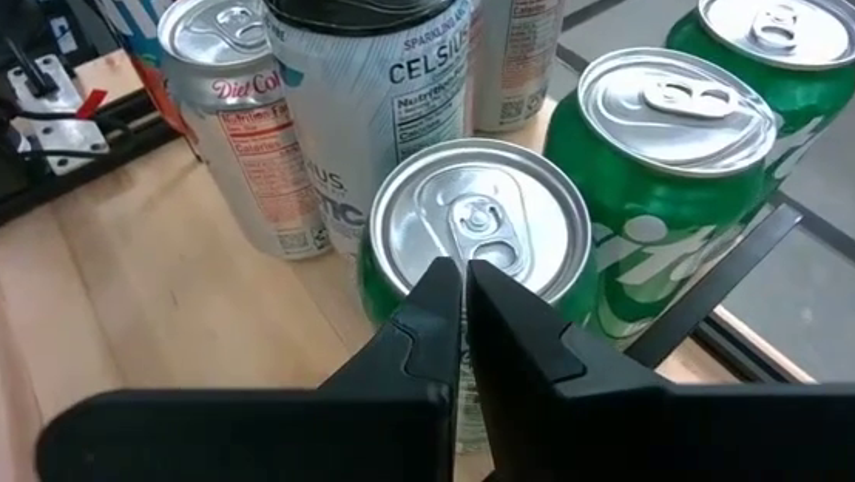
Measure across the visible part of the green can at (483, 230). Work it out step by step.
Physical size ≈ 5.5 cm
Opposite edges: (366, 232), (591, 230)
Apparent size = √((591 − 366)² + (232 − 230)²) = 225 px
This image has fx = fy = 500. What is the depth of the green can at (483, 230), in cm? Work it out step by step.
Distance from the camera = focal length × physical size ÷ apparent size = 500 × 5.5 ÷ 225 = 12.2 cm
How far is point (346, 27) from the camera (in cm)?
11.6
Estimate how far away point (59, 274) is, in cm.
41.9
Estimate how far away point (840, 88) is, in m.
0.163
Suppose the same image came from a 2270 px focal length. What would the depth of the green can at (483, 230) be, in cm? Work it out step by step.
Distance from the camera = focal length × physical size ÷ apparent size = 2270 × 5.5 ÷ 225 = 55.5 cm
